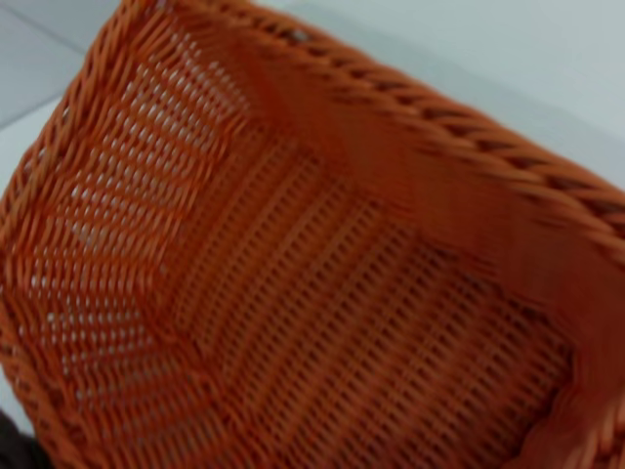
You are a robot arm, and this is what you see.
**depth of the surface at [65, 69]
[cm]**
Depth: 48.2 centimetres.

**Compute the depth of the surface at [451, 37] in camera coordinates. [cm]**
It's about 34.9 centimetres away.

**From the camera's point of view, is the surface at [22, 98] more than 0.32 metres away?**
yes

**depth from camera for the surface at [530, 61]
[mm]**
The camera is 325 millimetres from the surface at [530, 61].

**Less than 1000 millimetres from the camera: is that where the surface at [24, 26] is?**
yes

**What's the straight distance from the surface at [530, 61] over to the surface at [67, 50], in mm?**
Estimated: 357 millimetres.

